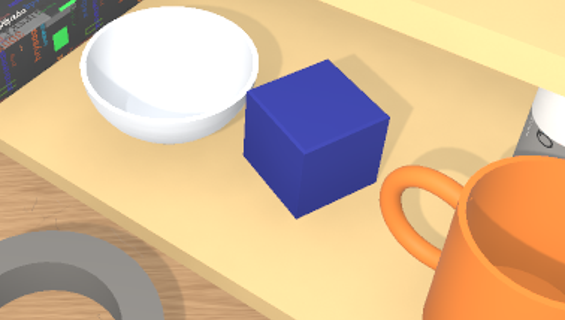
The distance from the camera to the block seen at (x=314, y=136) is 40.5 centimeters.
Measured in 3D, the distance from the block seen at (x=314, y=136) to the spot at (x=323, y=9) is 17.9 centimeters.
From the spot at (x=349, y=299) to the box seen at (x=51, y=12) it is 24.2 centimeters.
